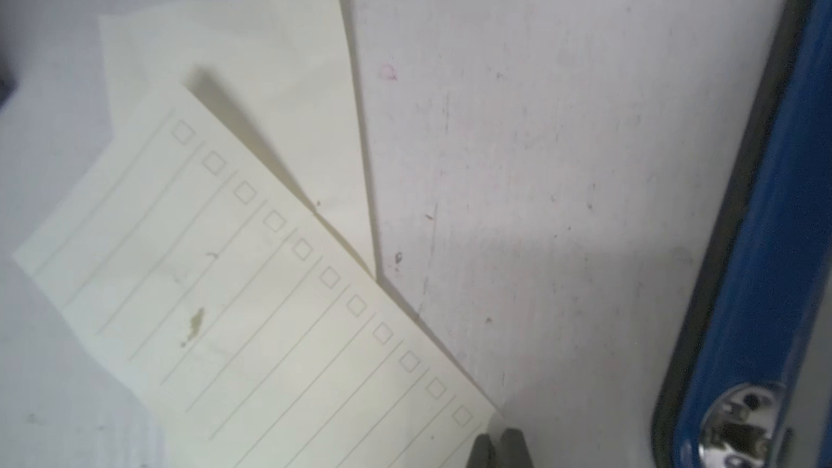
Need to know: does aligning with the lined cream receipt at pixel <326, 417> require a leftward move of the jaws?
Yes.
